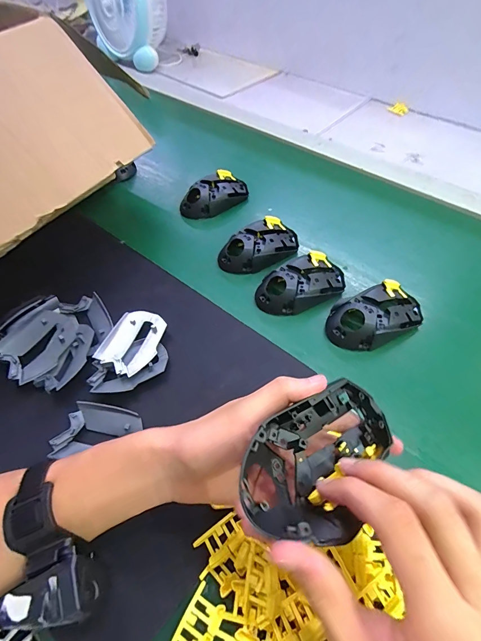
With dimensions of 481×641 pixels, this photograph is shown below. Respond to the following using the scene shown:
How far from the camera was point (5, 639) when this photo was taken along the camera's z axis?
1.112 feet

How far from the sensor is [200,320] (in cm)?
39.3

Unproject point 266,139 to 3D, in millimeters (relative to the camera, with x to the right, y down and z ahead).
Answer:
(53, -368, 674)

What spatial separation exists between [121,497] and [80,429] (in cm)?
11.5

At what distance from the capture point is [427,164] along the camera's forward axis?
617 millimetres

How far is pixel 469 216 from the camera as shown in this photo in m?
0.512

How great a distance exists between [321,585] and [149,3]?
113.8 cm

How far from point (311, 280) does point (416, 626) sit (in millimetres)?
320

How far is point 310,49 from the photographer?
0.969m

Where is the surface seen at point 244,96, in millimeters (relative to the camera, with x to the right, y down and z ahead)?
(10, -589, 868)

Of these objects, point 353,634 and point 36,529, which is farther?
point 36,529

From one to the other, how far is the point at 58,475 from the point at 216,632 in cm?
16.2

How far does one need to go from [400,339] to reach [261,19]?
1.135 metres

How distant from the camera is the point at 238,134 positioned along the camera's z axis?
27.12 inches

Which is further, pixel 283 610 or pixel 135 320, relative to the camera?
pixel 135 320

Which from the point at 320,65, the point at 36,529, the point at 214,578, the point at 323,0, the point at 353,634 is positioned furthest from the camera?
the point at 320,65

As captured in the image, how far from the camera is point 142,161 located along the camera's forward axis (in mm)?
653

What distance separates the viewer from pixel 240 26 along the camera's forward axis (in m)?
1.038

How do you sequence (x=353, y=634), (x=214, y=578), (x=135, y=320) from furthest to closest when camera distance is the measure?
(x=135, y=320) > (x=214, y=578) > (x=353, y=634)

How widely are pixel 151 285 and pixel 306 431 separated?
0.282 meters

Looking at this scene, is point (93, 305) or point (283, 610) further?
point (93, 305)

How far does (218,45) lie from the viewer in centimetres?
108.2

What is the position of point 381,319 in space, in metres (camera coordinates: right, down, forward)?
(0.156, -0.001, 0.367)
